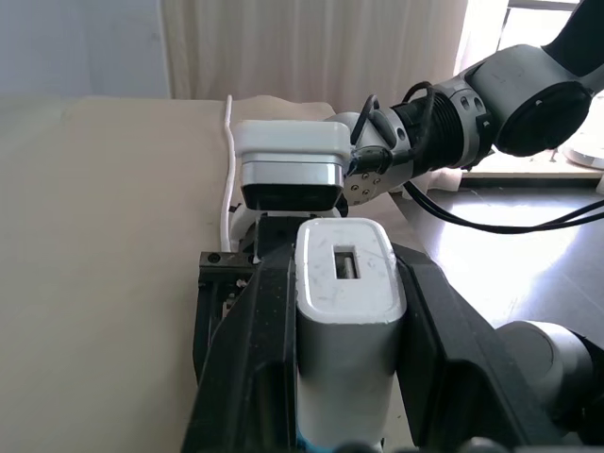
> Find the distance between the charger at 347,293 and the camera.
76 millimetres
> Find the distance between the spot at pixel 235,53 and the camera.
1164 millimetres
> Find the distance between the spot at pixel 521,47 and the camera.
270 millimetres
> Find the distance between the spot at pixel 190,40 and the camera.
1149 millimetres
> Find the distance between the spot at pixel 518,44 and the camera.
274 millimetres
